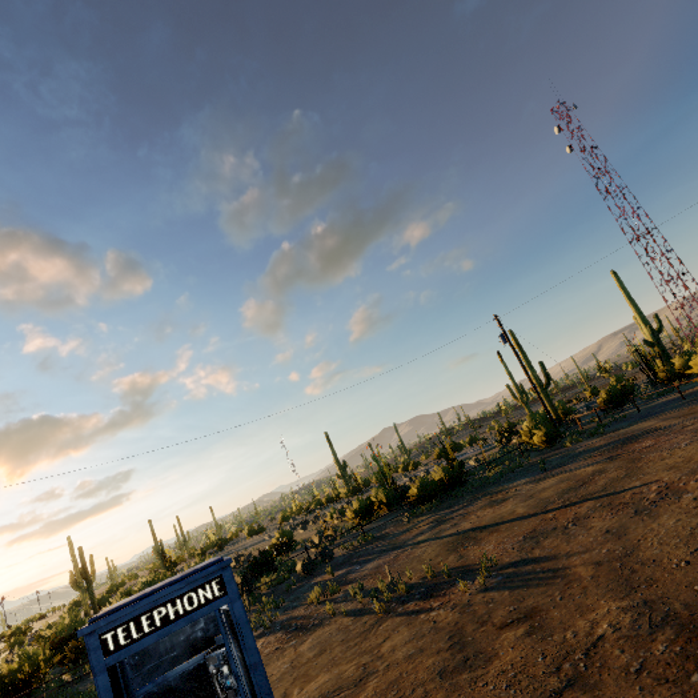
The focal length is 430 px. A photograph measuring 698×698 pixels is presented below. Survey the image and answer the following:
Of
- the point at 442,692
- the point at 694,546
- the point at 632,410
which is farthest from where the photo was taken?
the point at 632,410

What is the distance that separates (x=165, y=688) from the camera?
3606 mm

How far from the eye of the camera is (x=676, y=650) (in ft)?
13.3

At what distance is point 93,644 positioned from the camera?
2.86m

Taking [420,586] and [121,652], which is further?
[420,586]

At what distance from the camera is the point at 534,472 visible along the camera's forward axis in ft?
59.2

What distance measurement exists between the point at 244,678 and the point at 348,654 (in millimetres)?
5446

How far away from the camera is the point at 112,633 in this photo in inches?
115

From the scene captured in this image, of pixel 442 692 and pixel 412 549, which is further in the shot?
pixel 412 549

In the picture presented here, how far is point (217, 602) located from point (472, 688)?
3.81 meters

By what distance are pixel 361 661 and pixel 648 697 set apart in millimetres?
4857

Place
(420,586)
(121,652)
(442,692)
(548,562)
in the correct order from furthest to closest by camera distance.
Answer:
(420,586) → (548,562) → (442,692) → (121,652)

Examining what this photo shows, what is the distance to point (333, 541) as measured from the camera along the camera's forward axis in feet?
73.7

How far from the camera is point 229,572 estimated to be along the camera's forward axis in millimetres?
3291

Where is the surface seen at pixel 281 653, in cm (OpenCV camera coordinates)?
(-148, 687, 935)

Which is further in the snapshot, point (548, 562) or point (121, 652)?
point (548, 562)

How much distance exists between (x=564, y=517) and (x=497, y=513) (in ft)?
12.2

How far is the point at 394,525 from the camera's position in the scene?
2021 centimetres

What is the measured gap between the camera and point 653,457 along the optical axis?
1166 cm

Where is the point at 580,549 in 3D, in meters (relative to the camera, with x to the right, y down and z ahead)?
(4.36, 3.81, 7.60)

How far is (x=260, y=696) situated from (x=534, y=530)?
8.89m

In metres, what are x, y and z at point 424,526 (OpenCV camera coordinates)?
(3.06, 7.24, 16.64)

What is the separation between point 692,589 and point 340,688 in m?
5.26
